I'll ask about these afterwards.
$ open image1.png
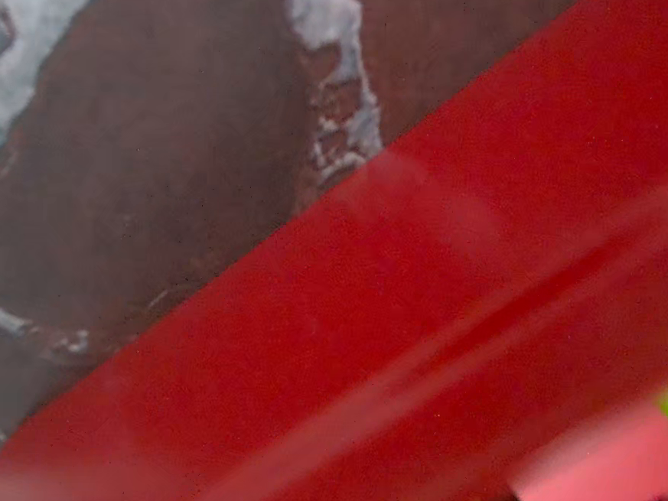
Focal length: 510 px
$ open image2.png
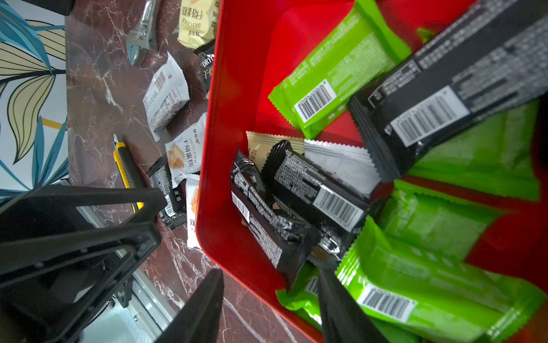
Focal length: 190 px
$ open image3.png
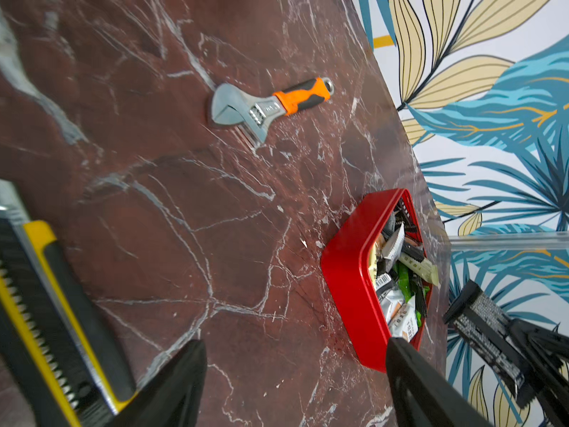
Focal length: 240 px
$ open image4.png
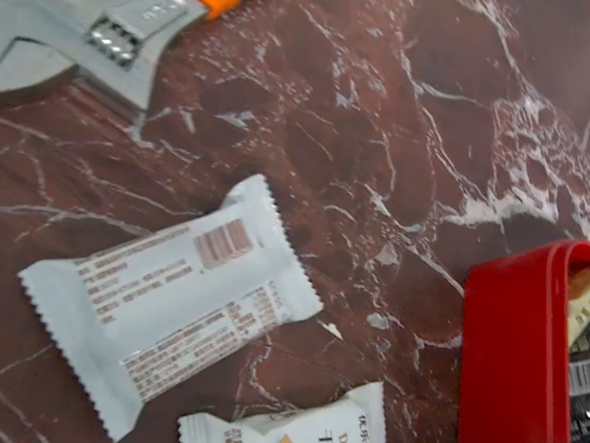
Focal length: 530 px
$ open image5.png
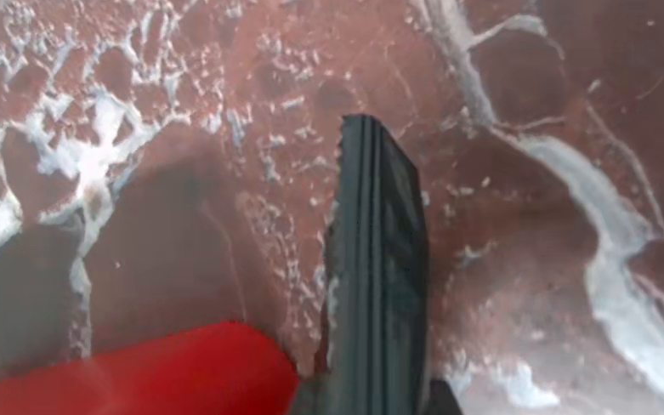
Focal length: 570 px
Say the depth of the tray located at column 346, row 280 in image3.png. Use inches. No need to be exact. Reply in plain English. 10 in from the camera.
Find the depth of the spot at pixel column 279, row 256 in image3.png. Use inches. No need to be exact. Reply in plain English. The camera is 9 in from the spot at pixel column 279, row 256 in image3.png.
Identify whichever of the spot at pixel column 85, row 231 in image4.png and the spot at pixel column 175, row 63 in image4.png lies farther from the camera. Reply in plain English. The spot at pixel column 175, row 63 in image4.png.
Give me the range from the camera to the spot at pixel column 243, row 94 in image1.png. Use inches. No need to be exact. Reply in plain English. Estimated at 3 in.
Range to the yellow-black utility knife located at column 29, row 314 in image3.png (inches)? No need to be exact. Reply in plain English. The depth is 5 in.
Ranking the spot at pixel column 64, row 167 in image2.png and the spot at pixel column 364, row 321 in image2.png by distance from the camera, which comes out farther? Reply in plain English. The spot at pixel column 64, row 167 in image2.png is deeper.
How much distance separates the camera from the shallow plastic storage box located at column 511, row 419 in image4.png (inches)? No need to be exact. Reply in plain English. Looks like 9 in.
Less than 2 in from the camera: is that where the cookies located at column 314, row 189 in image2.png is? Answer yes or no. no
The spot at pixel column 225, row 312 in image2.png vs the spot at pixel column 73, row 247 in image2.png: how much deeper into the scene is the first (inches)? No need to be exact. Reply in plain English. Something like 5 in.
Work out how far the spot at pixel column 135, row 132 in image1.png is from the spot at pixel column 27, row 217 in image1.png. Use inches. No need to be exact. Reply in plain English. Straight line: 1 in.
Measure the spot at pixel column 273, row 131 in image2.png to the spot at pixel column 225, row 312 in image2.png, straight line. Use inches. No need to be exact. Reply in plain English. Somewhere around 8 in.
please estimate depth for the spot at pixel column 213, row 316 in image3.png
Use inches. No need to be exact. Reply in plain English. Maybe 7 in.
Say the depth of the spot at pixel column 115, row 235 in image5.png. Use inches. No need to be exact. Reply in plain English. Around 7 in.
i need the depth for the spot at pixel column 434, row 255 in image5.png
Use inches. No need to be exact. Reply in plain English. 5 in or so.
